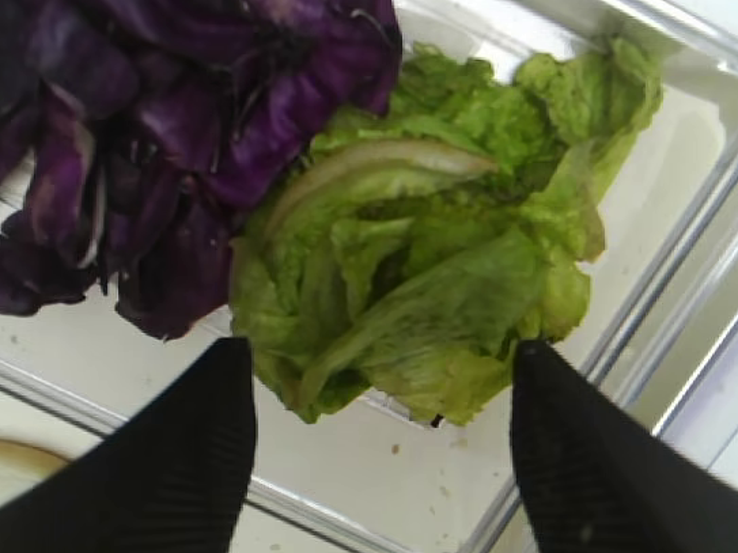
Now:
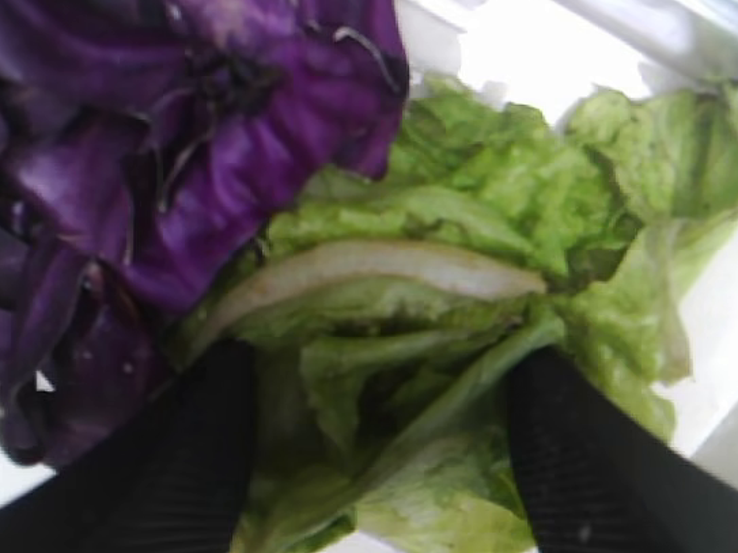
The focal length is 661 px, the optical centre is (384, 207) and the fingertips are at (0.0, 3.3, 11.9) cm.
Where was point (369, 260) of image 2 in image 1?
[380, 150]
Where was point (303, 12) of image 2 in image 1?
[330, 2]
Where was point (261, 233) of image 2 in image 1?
[303, 151]
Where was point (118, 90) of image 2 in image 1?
[213, 51]
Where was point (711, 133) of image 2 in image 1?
[612, 80]
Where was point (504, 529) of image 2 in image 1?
[478, 383]
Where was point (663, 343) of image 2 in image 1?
[584, 226]
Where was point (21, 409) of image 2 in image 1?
[140, 276]
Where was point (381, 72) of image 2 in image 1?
[382, 37]
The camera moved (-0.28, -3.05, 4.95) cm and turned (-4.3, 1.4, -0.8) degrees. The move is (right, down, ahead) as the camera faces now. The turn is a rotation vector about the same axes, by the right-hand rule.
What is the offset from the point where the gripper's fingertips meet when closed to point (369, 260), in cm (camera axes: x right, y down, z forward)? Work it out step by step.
Match in image 1: (380, 150)
Lens distortion: small
Without the rotation = (380, 150) rotated by (4.3, -1.4, 0.8) degrees = (365, 99)
Parallax in y = 99 − 260 = -161 px
Pixels from centre = 99 − 207 = -108 px
Depth = (focal length × move down − pixels from centre × move ahead) / parallax = (661 × (-3.05) − (-108) × 4.95) / (-161) = (-2016.05 − (-534.6)) / (-161) = -1481.45 / (-161) = 9.2 cm
Right of the camera = (x − centre x) × depth / focal length = (369 − 384) × 9.2 / 661 = -0.2 cm
Down from the camera = (y − centre y) × depth / focal length = (260 − 207) × 9.2 / 661 = 0.7 cm
From the fingertips = (right, down, depth) − fingertips = (-0.2, 0.7, 9.2) − (0.0, 3.3, 11.9) = (-0.2, -2.6, -2.7) cm
Between the fingers? no
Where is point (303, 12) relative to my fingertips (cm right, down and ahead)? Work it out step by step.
Match in image 1: (330, 2)
Lens distortion: small
Without the rotation = (330, 2) rotated by (4.3, -1.4, 0.8) degrees = (315, -55)
Parallax in y = -55 − 12 = -67 px
Pixels from centre = -55 − 207 = -262 px
Depth = (focal length × move down − pixels from centre × move ahead) / parallax = (661 × (-3.05) − (-262) × 4.95) / (-67) = (-2016.05 − (-1296.9)) / (-67) = -719.15 / (-67) = 10.7 cm
Right of the camera = (x − centre x) × depth / focal length = (303 − 384) × 10.7 / 661 = -1.3 cm
Down from the camera = (y − centre y) × depth / focal length = (12 − 207) × 10.7 / 661 = -3.2 cm
From the fingertips = (right, down, depth) − fingertips = (-1.3, -3.2, 10.7) − (0.0, 3.3, 11.9) = (-1.3, -6.5, -1.2) cm
Between the fingers? no
